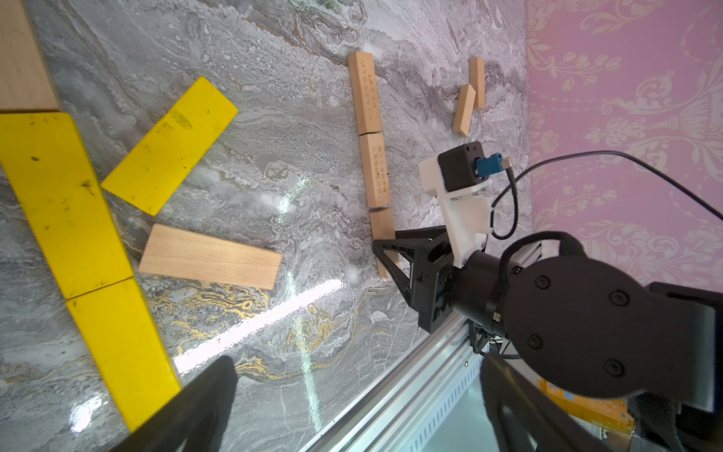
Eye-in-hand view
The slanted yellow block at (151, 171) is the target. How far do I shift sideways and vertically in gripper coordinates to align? Go 12.8 cm to the left and 4.3 cm up.
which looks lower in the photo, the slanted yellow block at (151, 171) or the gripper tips In the photo, the gripper tips appear lower than the slanted yellow block at (151, 171).
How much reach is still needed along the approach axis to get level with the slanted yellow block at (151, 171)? 9.1 cm ahead.
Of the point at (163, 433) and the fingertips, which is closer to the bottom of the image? The point at (163, 433) is closer to the bottom edge than the fingertips.
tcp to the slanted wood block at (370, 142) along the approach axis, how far Roughly 21.7 cm.
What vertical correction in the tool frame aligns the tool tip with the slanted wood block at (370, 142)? In the gripper frame, the vertical correction needed to align with the slanted wood block at (370, 142) is 3.7 cm up.
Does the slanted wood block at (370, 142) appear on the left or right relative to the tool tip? Right, judging by the image.
